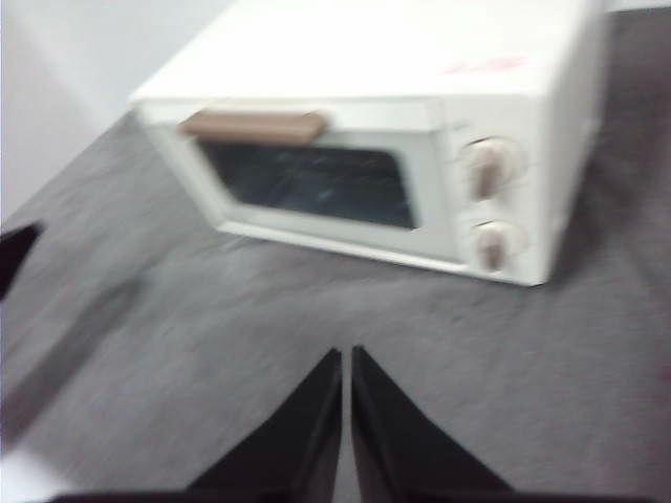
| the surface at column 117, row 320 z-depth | 55 cm |
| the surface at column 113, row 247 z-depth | 65 cm |
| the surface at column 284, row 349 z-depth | 45 cm |
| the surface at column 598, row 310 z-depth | 38 cm |
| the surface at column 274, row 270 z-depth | 52 cm |
